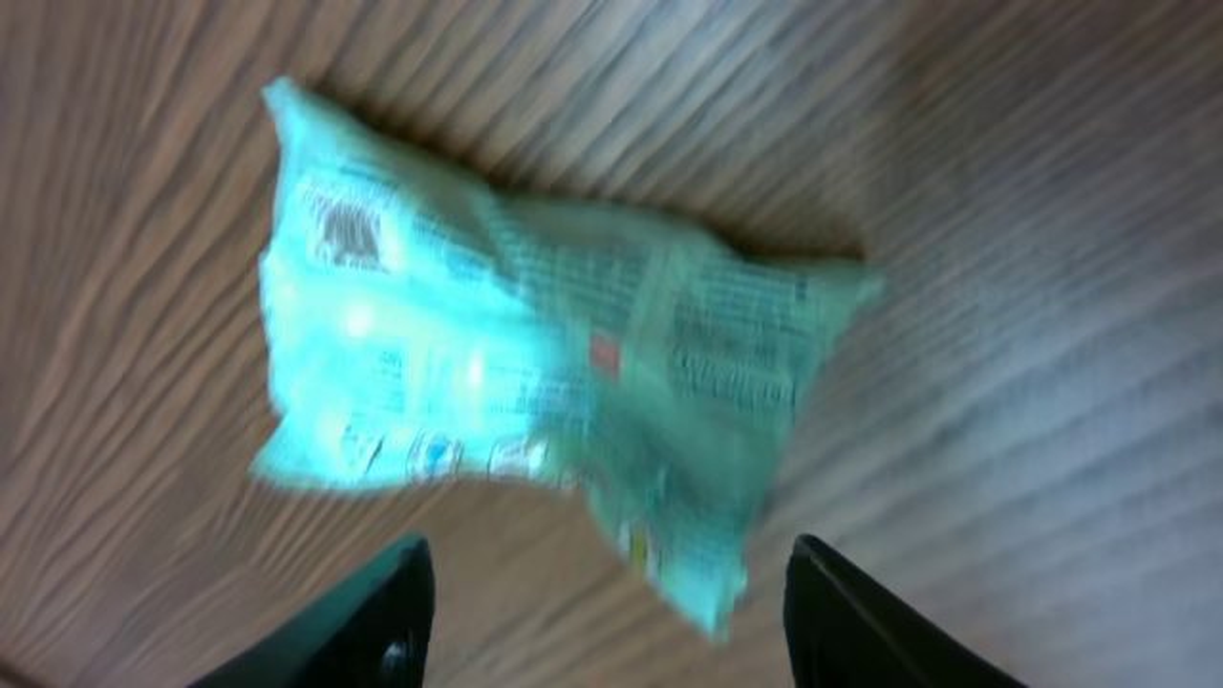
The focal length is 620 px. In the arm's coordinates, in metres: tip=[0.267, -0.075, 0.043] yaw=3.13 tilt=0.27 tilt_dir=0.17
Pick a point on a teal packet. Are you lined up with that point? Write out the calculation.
Teal packet: at (536, 364)
Spot straight below the gripper: (657, 423)
Gap right in the picture: about -0.024 m
Gap up in the picture: about 0.015 m
Picture right, in the arm's axes = (cos(yaw), sin(yaw)) = (cos(3.13), sin(3.13)) = (-1.000, 0.012)
Picture up, in the arm's axes = (-sin(yaw), cos(yaw)) = (-0.012, -1.000)
Move = gap right * picture right + gap up * picture up = -0.024 * (-1.000, 0.012) + 0.015 * (-0.012, -1.000) = (0.024, -0.015) m
Target = tip + move = (0.267, -0.075) + (0.024, -0.015) = (0.291, -0.090) m
Length of the move = sqrt(0.024^2 + (-0.015)^2) = 0.028 m
Lined up (within 0.02 m)? 0.028 >= 0.02, so no
